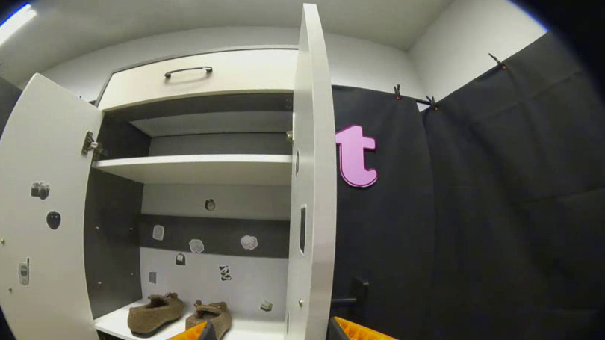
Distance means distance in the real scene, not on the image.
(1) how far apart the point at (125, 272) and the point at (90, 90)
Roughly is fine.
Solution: 68 inches.
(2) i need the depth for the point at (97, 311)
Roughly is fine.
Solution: 14 inches.
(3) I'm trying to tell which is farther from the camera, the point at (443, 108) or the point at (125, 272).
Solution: The point at (443, 108).
